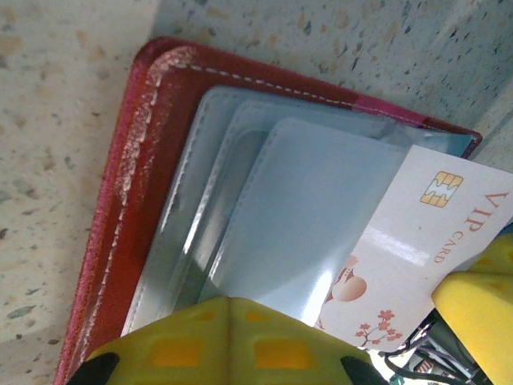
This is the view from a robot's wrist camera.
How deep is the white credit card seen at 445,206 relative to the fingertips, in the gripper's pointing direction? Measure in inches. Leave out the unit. 1.2
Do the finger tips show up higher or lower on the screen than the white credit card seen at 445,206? lower
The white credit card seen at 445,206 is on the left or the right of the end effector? right
